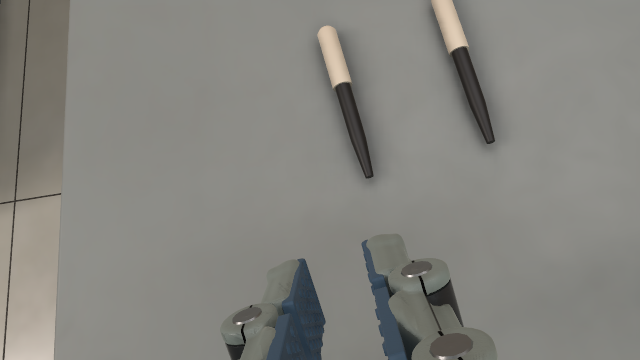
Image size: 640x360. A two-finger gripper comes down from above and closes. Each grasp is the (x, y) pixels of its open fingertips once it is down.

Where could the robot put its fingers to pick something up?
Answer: [[318, 113], [378, 94]]

